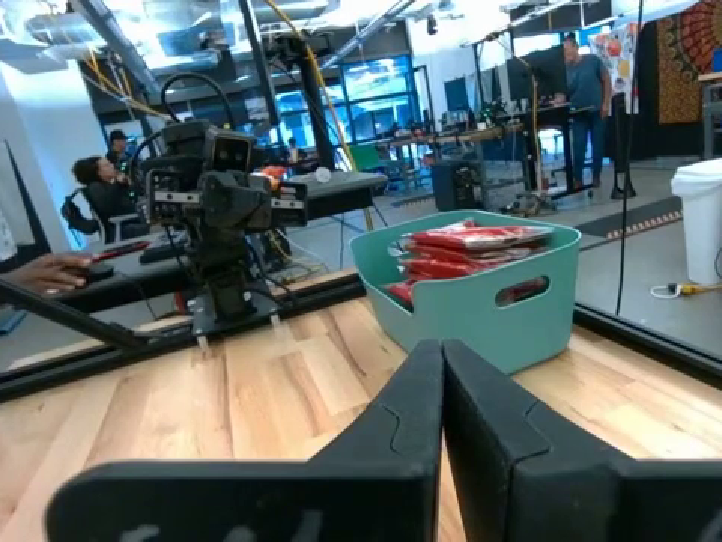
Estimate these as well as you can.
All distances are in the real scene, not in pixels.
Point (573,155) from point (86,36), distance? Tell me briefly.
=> I'd say 445.1 cm.
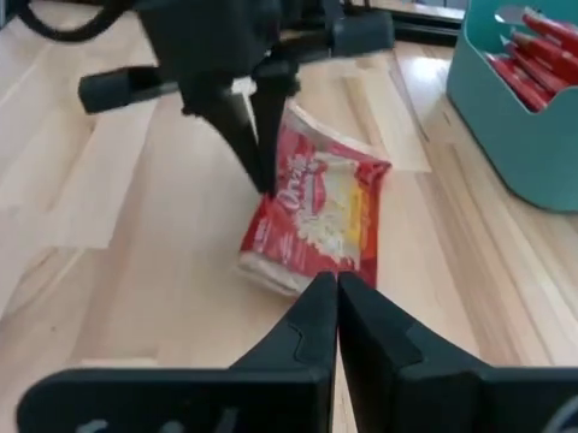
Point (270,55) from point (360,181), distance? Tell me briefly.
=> I'd say 13.8 cm.
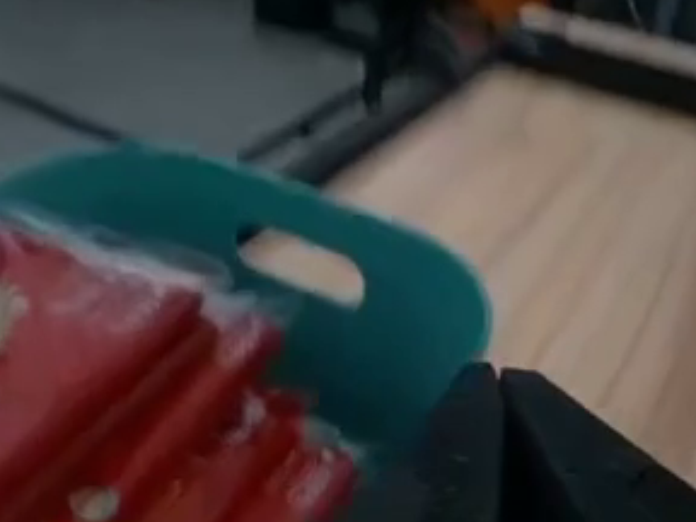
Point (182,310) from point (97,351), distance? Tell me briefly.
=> I'd say 2.7 cm.
